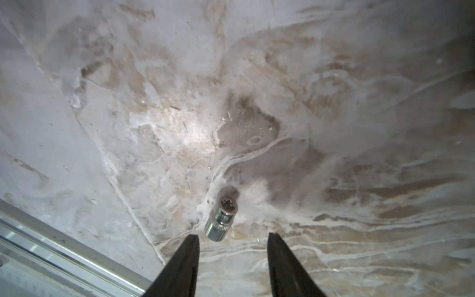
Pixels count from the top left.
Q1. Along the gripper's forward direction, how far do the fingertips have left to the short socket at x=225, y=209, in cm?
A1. 1.5 centimeters along the approach axis.

